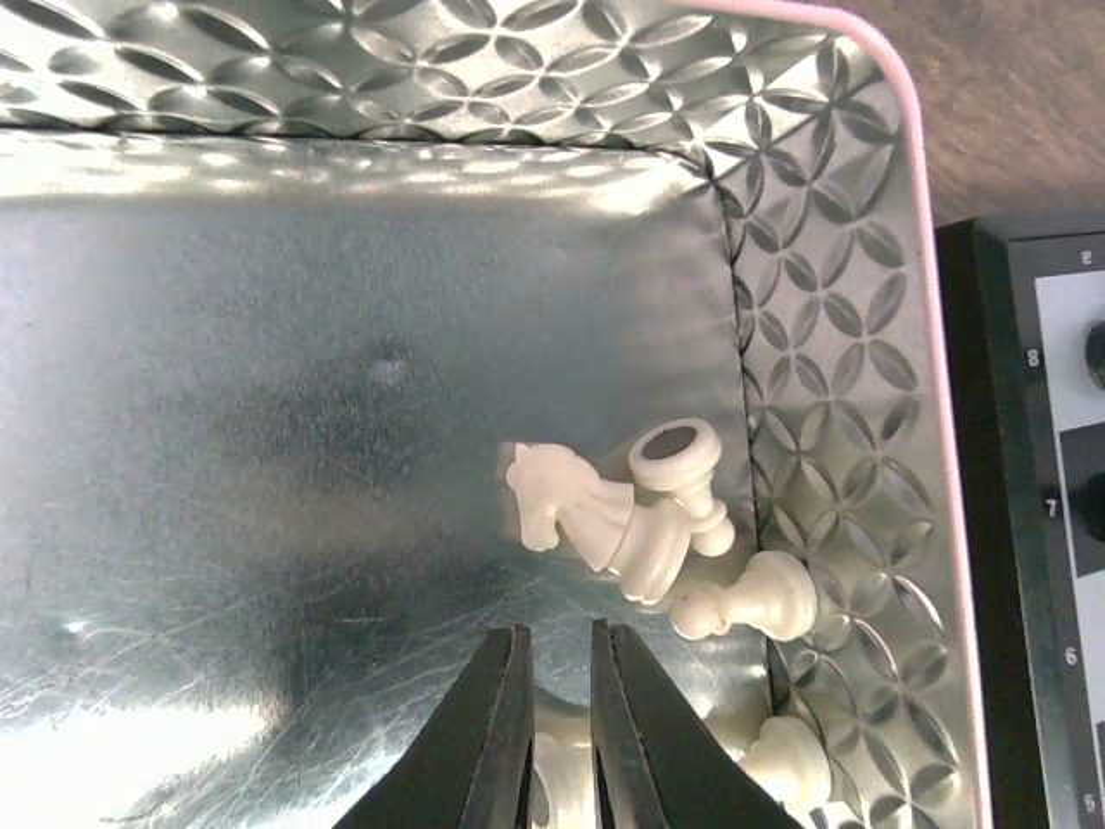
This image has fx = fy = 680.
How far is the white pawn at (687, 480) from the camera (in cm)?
12.1
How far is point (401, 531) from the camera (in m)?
0.111
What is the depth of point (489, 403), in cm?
11.7
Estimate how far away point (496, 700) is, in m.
0.072
